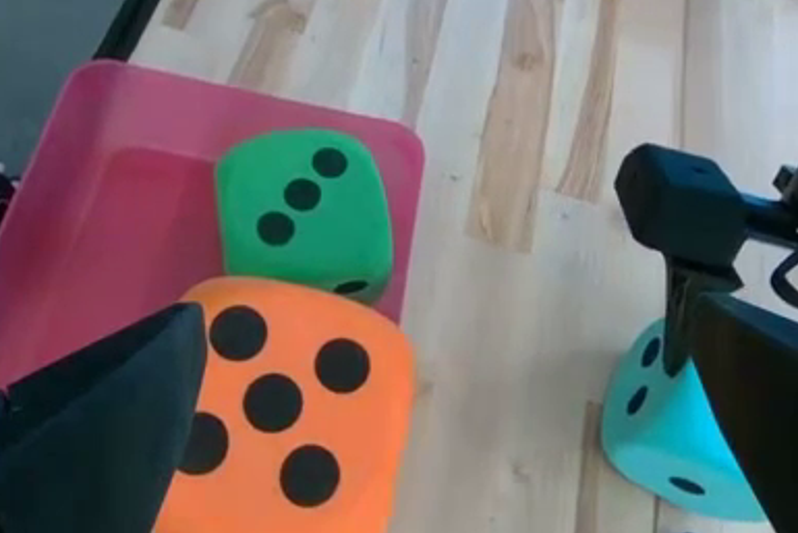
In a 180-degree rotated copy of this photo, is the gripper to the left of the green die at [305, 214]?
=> yes
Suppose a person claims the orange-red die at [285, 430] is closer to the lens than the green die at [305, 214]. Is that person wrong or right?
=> right
